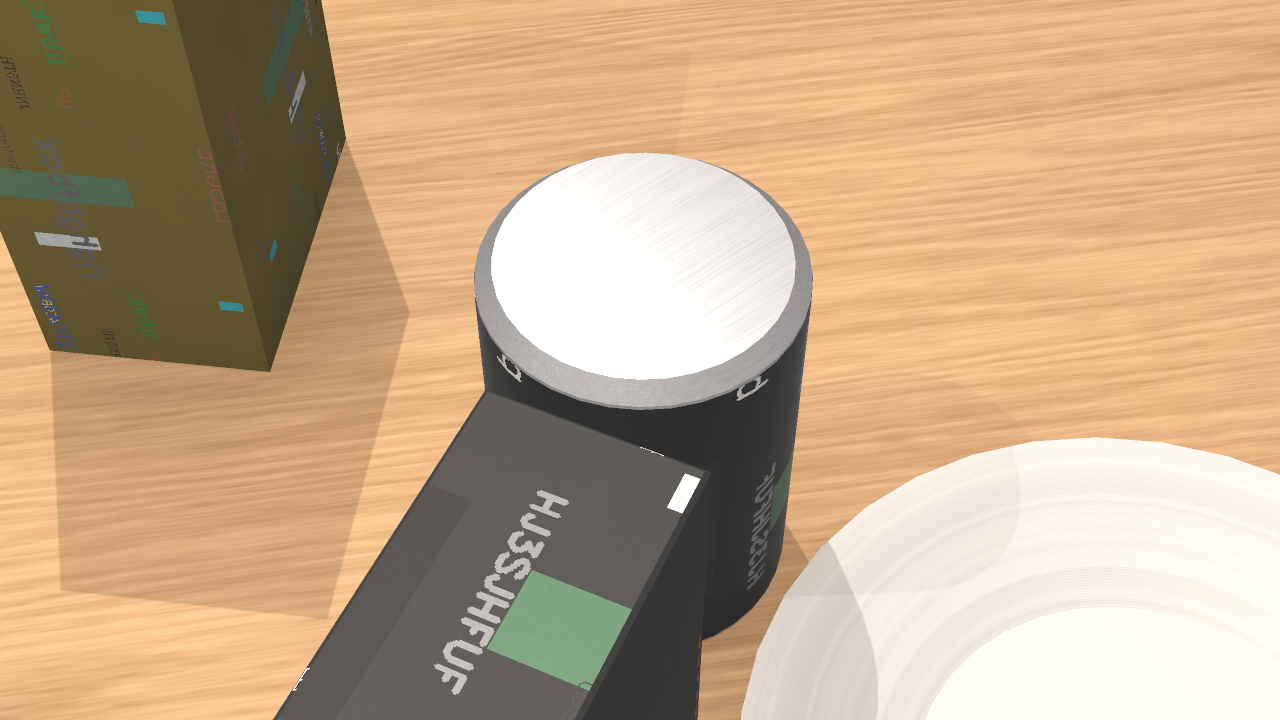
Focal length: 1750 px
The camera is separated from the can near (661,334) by 36.6 cm.
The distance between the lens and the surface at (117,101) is 42.2 cm.
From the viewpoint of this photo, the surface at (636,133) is 56.2 cm away.
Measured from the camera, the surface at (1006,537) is 45.1 cm away.
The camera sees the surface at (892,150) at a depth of 55.7 cm.
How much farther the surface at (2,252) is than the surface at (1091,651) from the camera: 9.0 cm.
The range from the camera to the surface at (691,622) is 27.3 cm.
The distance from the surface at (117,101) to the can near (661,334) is 15.3 cm.
